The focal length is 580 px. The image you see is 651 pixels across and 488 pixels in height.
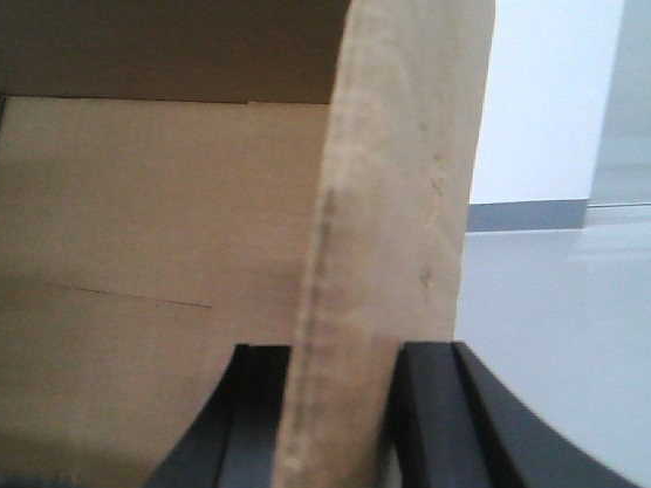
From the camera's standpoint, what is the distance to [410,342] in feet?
0.349

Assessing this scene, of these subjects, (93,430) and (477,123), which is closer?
(477,123)

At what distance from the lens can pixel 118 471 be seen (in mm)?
342

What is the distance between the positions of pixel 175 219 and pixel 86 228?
0.064 metres

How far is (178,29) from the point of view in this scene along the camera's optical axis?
0.277 metres

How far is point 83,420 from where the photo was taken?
35.6 cm

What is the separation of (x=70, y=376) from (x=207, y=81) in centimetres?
19.7

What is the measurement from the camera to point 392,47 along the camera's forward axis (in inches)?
3.59

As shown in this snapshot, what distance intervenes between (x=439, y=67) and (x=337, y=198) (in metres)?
0.066

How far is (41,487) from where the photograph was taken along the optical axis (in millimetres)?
44

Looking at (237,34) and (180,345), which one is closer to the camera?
(237,34)

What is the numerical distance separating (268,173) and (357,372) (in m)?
0.280

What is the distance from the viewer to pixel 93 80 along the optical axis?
1.201ft

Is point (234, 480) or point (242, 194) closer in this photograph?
point (234, 480)

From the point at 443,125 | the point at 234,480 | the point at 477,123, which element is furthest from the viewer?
the point at 477,123

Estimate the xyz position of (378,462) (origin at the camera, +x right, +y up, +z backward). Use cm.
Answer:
(0.9, -3.6, -9.6)

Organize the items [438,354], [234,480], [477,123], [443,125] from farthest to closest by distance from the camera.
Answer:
1. [477,123]
2. [443,125]
3. [438,354]
4. [234,480]

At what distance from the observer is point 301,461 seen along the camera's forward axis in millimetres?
72

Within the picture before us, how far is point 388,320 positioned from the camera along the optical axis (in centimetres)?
9.8

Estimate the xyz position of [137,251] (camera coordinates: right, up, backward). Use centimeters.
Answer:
(-11.6, -0.4, -36.7)

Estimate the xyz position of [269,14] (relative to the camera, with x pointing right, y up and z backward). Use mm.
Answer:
(-24, 98, -246)

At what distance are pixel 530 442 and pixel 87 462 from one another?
0.334 meters

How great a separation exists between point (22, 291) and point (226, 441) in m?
0.353
